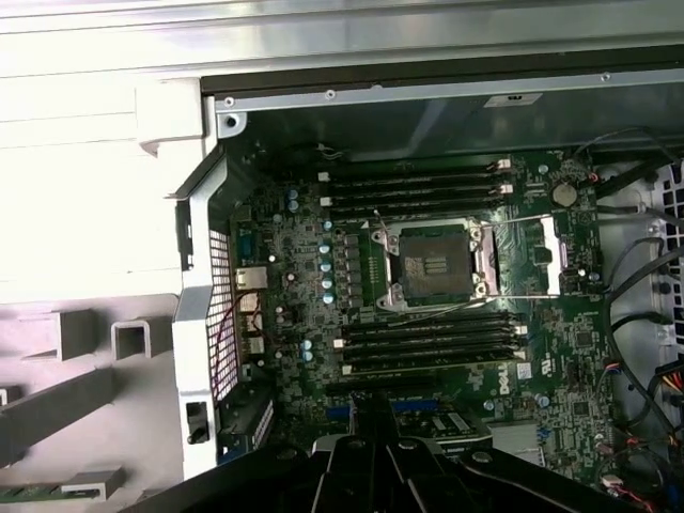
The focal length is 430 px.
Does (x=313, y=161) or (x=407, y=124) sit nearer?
(x=407, y=124)

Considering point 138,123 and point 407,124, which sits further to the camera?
point 407,124

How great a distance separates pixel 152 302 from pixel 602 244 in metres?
0.396

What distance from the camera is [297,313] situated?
13.62 inches

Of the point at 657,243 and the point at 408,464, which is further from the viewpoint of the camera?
the point at 657,243

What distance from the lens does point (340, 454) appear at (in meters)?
0.105

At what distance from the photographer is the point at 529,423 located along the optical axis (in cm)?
35.0

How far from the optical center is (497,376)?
354mm

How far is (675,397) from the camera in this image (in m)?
0.334

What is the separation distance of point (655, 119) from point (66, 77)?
478mm

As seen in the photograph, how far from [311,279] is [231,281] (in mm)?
69

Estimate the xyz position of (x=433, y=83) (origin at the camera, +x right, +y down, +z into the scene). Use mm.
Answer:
(46, -90, 209)

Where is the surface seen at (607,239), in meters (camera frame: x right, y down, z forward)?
(0.234, -0.022, 0.367)

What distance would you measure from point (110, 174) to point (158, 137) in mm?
203

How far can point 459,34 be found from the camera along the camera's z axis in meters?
0.373

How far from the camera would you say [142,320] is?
0.337 m

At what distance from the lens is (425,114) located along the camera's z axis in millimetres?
256

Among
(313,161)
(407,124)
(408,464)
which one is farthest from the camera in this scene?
(313,161)

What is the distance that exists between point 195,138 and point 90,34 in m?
0.270

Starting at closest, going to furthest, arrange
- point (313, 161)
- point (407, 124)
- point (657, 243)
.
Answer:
point (407, 124) → point (313, 161) → point (657, 243)

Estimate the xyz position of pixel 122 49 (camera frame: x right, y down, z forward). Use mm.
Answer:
(-195, -193, 375)

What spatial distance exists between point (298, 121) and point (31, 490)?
37.6 centimetres

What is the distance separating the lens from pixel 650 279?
367 millimetres
